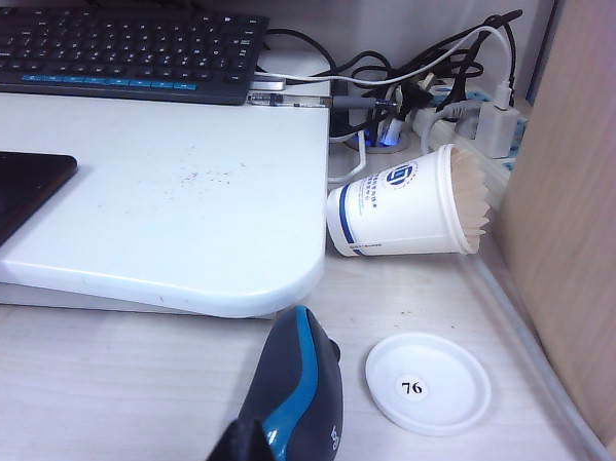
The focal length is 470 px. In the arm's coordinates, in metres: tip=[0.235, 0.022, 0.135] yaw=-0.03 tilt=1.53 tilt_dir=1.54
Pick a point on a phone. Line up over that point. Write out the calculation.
Phone: pixel (4, 187)
Spot straight below the gripper: below the picture
Gap right in the picture ≈ -0.192 m
Gap up in the picture ≈ 0.223 m
Picture right, in the arm's axes = (cos(yaw), sin(yaw)) = (cos(-0.03), sin(-0.03)) = (1.000, -0.030)
Picture up, in the arm's axes = (-sin(yaw), cos(yaw)) = (0.030, 1.000)
Move = gap right · picture right + gap up · picture up = -0.192 · (1.000, -0.030) + 0.223 · (0.030, 1.000) = (-0.185, 0.229) m
New position = tip + move = (0.235, 0.022) + (-0.185, 0.229) = (0.050, 0.251) m
Length of the move = √((-0.185)² + 0.229²) = 0.294 m
Lined up before moving (within 0.02 m)? 0.294 ≥ 0.02, so no
